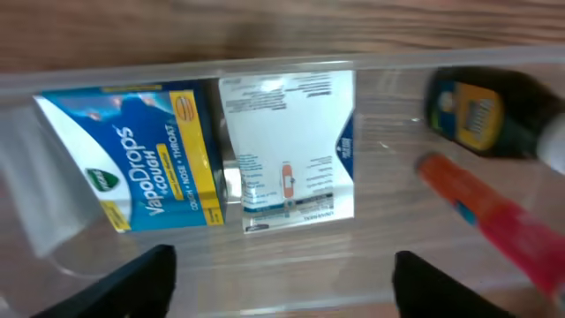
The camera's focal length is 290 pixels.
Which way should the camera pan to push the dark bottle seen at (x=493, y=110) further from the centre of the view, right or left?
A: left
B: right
A
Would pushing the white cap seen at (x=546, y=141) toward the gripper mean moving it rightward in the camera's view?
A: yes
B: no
B
